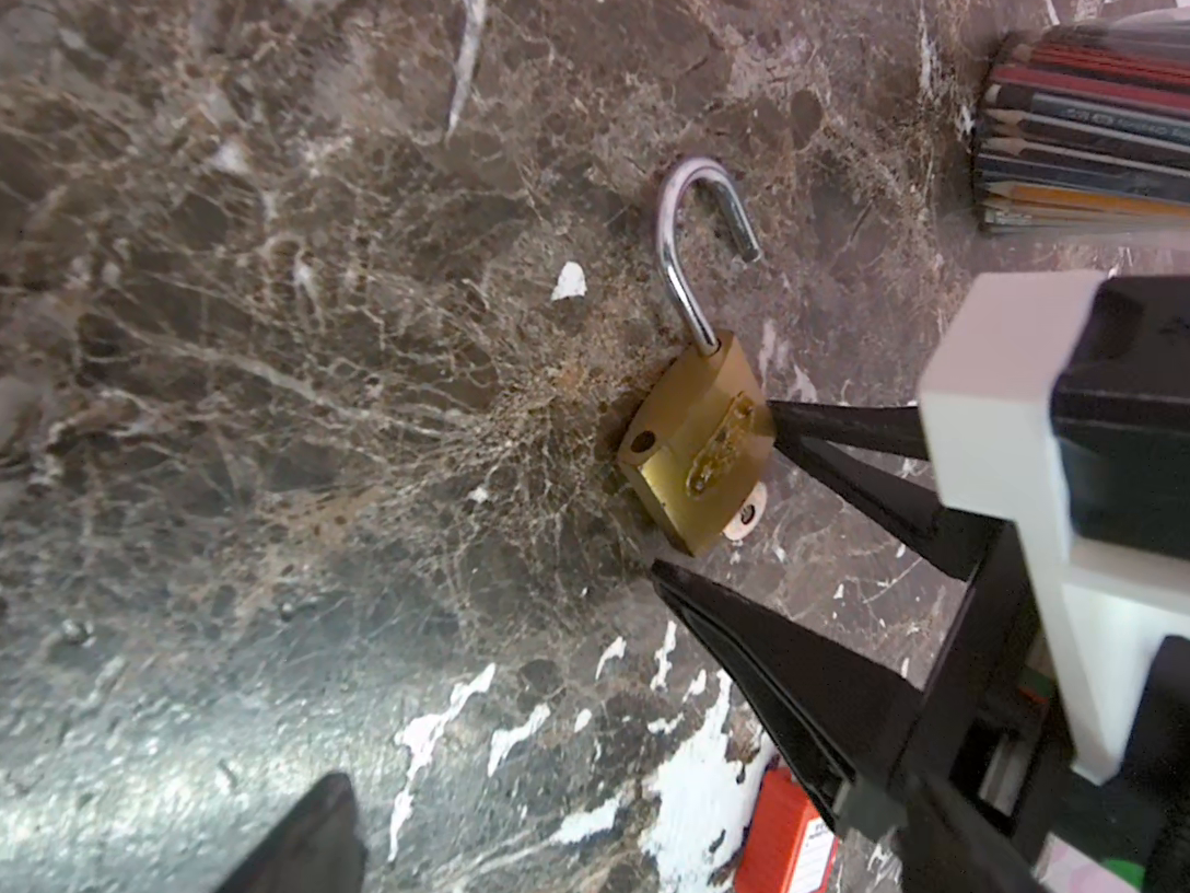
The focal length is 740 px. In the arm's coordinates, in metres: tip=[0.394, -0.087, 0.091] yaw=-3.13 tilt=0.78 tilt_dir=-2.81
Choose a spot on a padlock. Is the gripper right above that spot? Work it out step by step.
Padlock: at (693, 459)
Where the gripper would land: (342, 589)
Error right in the image ~ 0.089 m
Error up in the image ~ 0.010 m
Image right, in the arm's axes = (cos(yaw), sin(yaw)) = (cos(-3.13), sin(-3.13)) = (-1.000, -0.012)
Image up, in the arm's axes = (-sin(yaw), cos(yaw)) = (0.012, -1.000)
Move = error right * image right + error up * image up = 0.089 * (-1.000, -0.012) + 0.010 * (0.012, -1.000) = (-0.089, -0.011) m
New position = tip + move = (0.394, -0.087) + (-0.089, -0.011) = (0.305, -0.098) m
Distance to move = sqrt((-0.089)**2 + (-0.011)**2) = 0.090 m
Lined up (within 0.02 m)? 0.090 >= 0.02, so no
